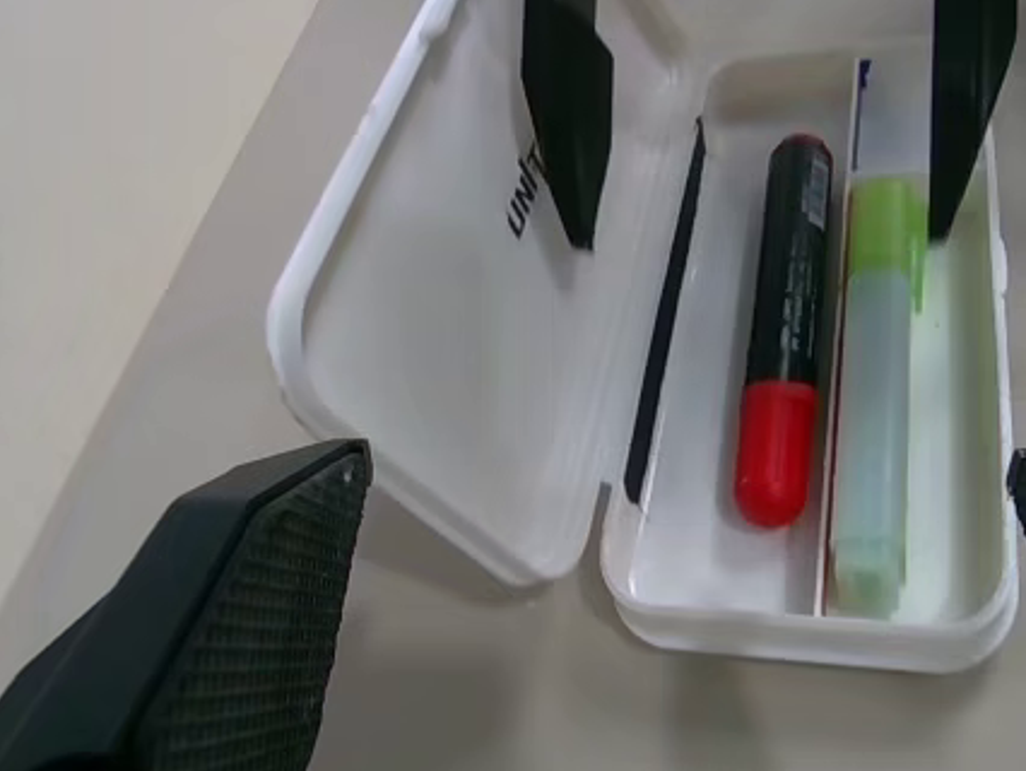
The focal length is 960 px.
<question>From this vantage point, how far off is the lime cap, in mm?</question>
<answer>Roughly 250 mm from the viewpoint.</answer>
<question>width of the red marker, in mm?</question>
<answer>16 mm, roughly.</answer>
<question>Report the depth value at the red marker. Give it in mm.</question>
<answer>227 mm.</answer>
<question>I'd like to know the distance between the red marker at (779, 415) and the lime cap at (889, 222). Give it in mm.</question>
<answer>That's roughly 64 mm.</answer>
